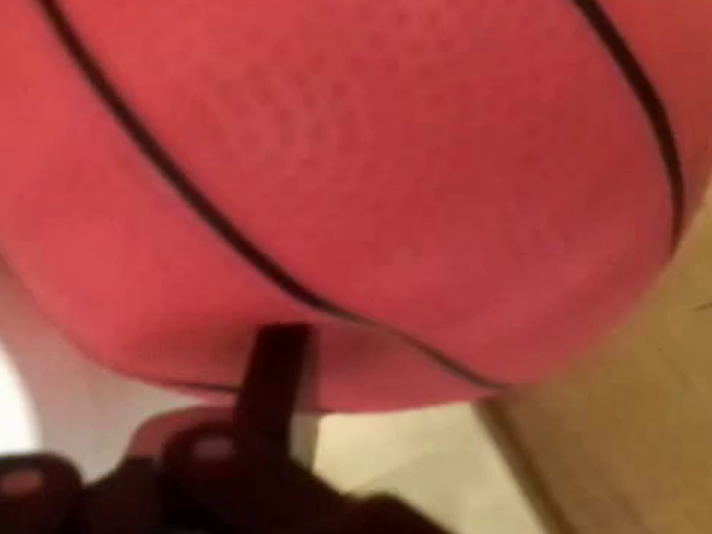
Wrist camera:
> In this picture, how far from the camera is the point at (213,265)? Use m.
roughly 0.136 metres
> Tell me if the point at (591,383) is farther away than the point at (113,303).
yes
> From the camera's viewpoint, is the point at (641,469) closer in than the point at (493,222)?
no
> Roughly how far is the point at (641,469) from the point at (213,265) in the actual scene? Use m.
roughly 0.159 metres
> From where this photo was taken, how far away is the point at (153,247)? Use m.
roughly 0.137 metres
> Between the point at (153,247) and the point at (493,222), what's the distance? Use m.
roughly 0.043 metres
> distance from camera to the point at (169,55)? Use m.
roughly 0.125 metres
